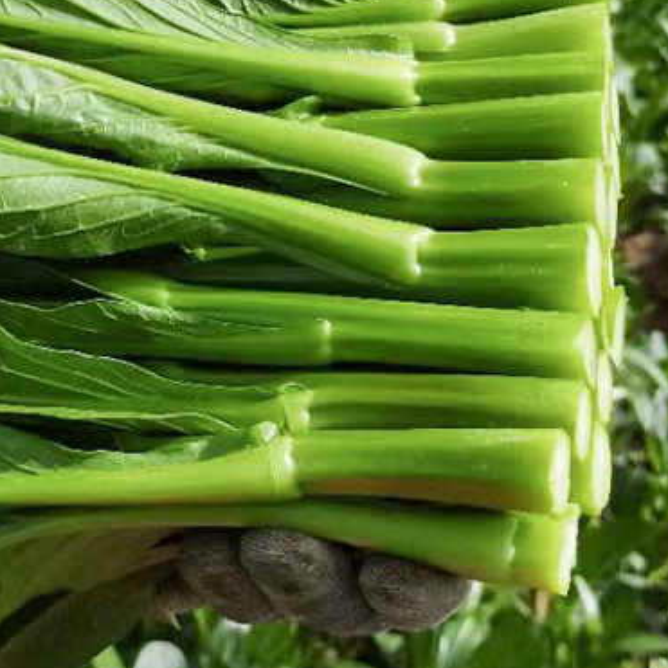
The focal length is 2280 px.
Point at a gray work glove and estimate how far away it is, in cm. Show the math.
Location: (305, 584)
Endpoints: (175, 569), (463, 598)
Size in pixels = sqrt((463 - 175)^2 + (598 - 569)^2) = 289 px
True size ≈ 8.0 cm
Depth = focal length * true size / size in pixels = 2280 * 8.0 / 289 = 63.1 cm
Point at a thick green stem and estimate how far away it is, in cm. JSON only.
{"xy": [249, 476], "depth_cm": 62.0}
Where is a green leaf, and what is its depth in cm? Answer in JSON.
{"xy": [15, 186], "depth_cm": 66.5}
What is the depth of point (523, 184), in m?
0.673
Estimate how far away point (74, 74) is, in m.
0.693
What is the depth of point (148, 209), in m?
0.672
